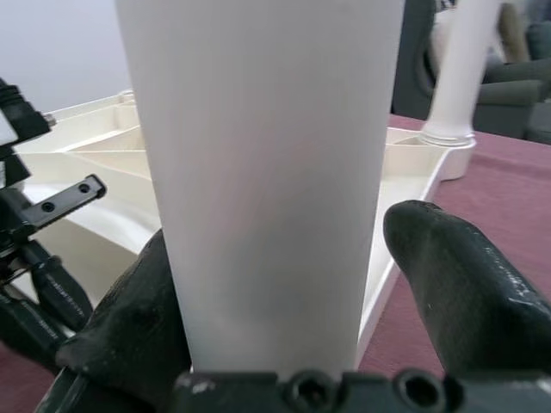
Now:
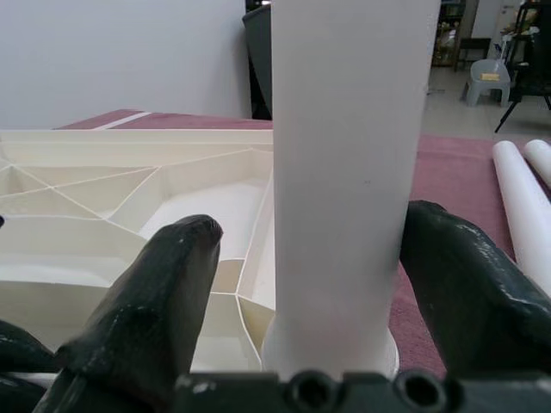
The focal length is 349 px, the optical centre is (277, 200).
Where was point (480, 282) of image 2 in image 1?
on the gripper
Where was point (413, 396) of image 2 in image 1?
on the gripper
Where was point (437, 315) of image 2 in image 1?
on the gripper
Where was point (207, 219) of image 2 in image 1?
on the gripper
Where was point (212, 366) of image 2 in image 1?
hidden
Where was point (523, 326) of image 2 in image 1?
on the gripper
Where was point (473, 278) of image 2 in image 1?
on the gripper
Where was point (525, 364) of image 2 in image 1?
on the gripper
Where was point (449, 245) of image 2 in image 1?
on the gripper
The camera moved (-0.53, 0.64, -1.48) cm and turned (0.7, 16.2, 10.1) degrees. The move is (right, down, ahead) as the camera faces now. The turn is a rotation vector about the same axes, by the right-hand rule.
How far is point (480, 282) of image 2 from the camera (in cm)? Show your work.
Match in image 1: it moves with the camera, so can't triangulate
Depth by eye ≈ 6.3 cm
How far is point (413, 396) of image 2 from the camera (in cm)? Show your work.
Match in image 1: it moves with the camera, so can't triangulate
Depth by eye ≈ 5.5 cm
